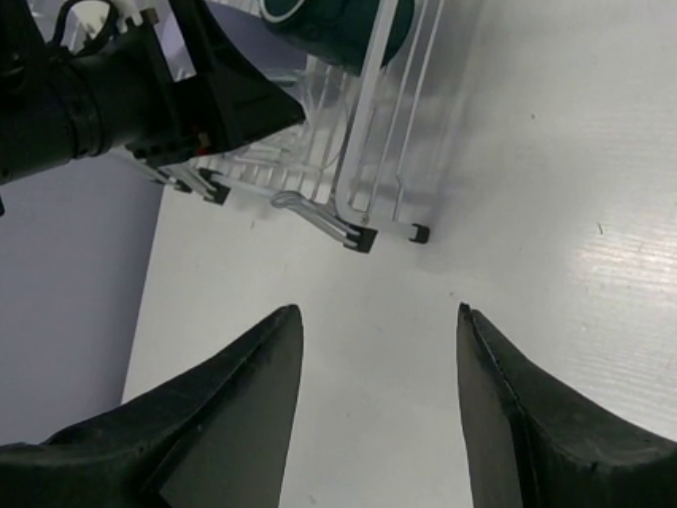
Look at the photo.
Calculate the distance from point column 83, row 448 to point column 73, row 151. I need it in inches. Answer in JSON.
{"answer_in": 13.0}
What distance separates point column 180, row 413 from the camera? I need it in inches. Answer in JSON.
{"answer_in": 3.4}
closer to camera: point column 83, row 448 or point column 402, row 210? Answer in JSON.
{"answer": "point column 83, row 448"}
